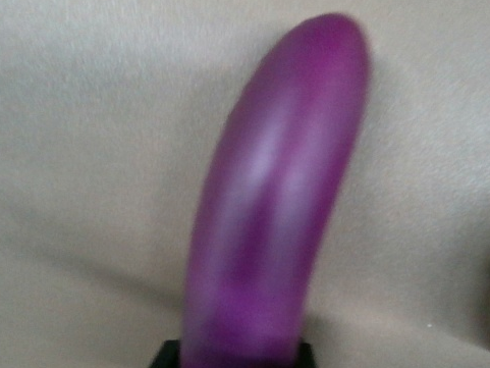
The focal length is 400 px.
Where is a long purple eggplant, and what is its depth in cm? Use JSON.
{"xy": [281, 158], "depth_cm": 8.8}
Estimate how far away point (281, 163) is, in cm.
8.9
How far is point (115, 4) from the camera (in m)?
0.13
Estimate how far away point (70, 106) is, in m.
0.14
